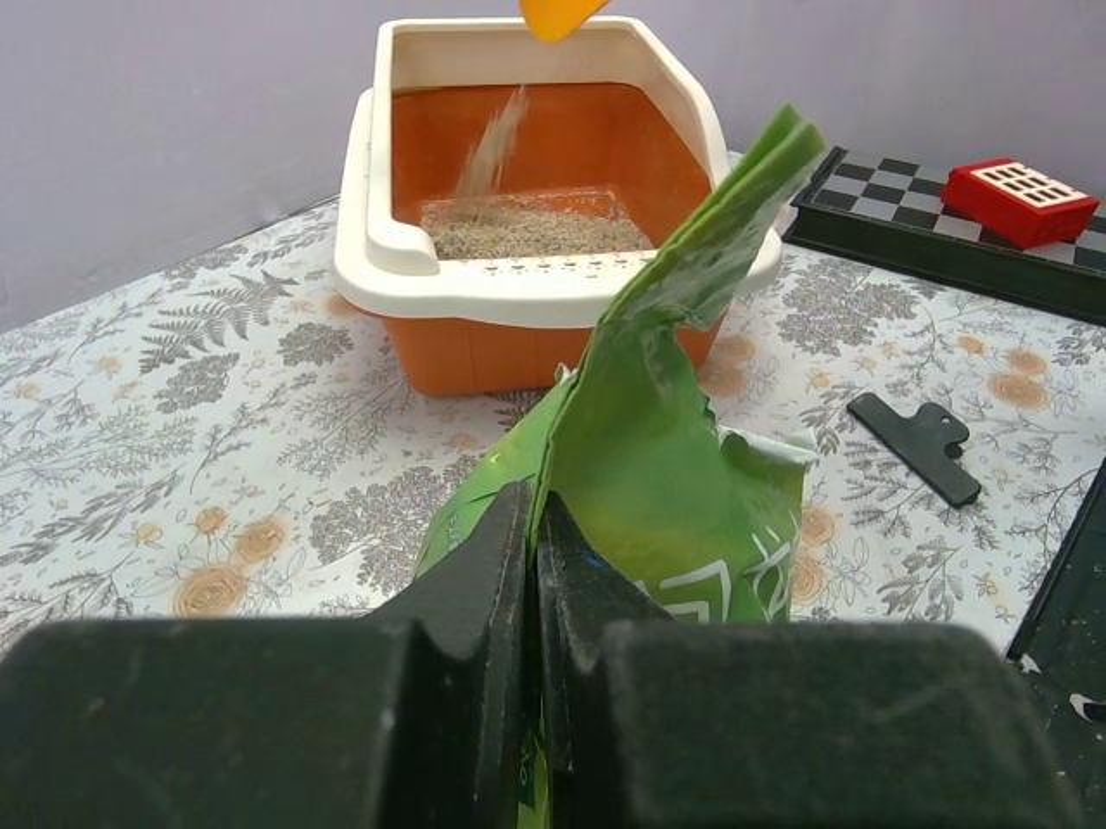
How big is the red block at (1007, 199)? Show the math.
Real size ≈ 11.4 cm
Opposite edges: (951, 172), (1078, 233)
Size in pixels = sqrt((1078 - 951)^2 + (233 - 172)^2) = 141 px
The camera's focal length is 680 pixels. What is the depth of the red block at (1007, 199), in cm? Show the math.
Distance = focal length * real size / size in pixels = 680 * 11.4 / 141 = 55.0 cm
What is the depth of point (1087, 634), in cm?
35.7
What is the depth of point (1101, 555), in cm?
39.3
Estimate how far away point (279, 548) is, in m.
0.402
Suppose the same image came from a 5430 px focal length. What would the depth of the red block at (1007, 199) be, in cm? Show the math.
Distance = focal length * real size / size in pixels = 5430 * 11.4 / 141 = 439.0 cm
